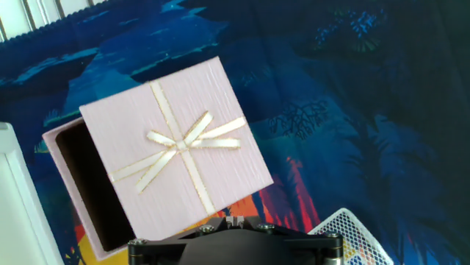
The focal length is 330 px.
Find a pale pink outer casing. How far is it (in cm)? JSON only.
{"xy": [175, 143], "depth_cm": 33.6}
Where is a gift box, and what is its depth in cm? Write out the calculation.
Position in the image: (77, 174)
Edge pixels: (71, 195), (243, 119)
Apparent size = √((243 − 71)² + (195 − 119)²) = 188 px
Actual size ≈ 20.1 cm
Depth = focal length × actual size / apparent size = 330 × 20.1 / 188 = 35.3 cm
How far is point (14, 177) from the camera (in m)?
0.408
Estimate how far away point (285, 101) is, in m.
0.414
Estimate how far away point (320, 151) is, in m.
0.416
